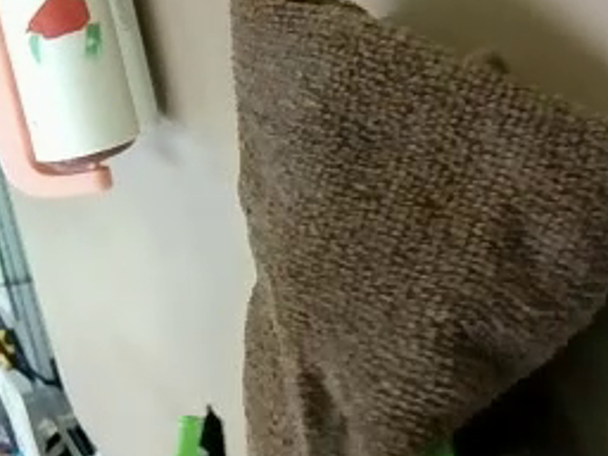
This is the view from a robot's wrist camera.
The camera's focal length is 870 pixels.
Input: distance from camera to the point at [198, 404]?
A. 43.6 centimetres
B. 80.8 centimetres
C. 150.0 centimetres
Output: A
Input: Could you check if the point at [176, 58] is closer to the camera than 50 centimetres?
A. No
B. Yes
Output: B
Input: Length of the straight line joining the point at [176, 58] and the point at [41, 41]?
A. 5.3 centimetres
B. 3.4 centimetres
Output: A
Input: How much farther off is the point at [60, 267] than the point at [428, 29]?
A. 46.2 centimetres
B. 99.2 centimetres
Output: A
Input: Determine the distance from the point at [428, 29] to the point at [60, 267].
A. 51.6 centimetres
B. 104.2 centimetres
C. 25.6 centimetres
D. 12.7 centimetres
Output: A
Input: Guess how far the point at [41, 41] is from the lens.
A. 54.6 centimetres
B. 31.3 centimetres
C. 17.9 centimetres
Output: B
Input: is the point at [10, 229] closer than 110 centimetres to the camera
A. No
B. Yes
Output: A
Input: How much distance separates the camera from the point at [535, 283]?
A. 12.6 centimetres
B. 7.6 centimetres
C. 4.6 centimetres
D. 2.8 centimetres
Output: A
